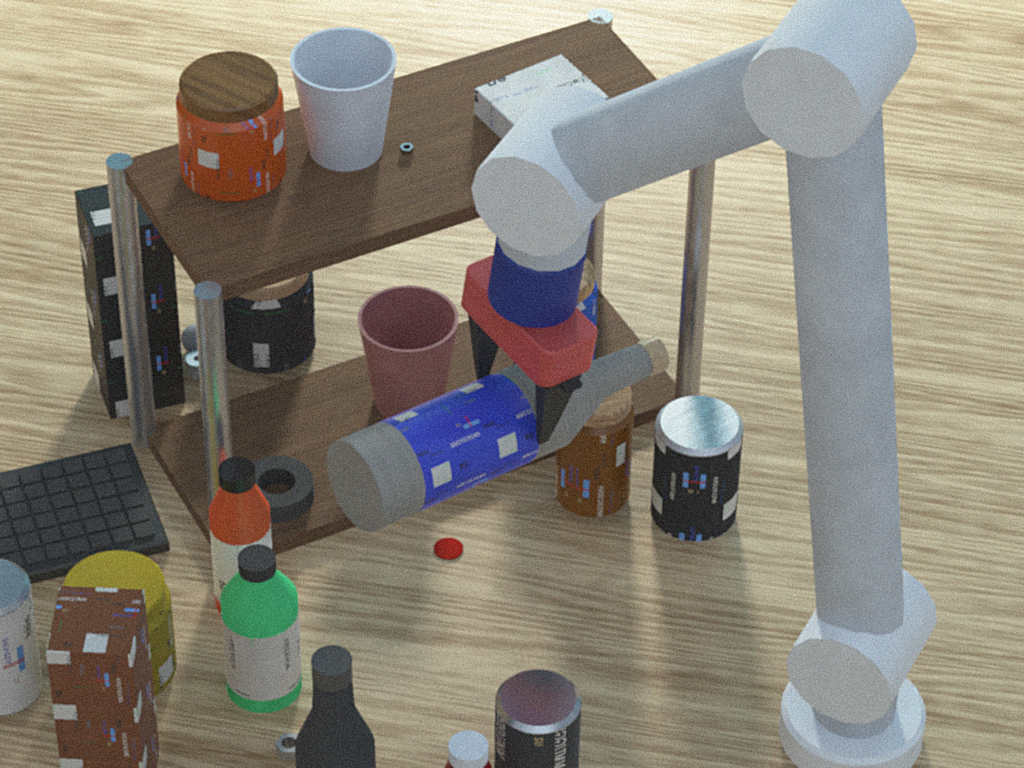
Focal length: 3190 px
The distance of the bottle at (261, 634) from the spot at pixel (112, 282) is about 0.38 m.
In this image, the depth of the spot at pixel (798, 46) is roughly 2.10 m.
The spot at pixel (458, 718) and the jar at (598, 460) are 0.26 m apart.
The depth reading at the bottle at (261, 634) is 2.52 m.
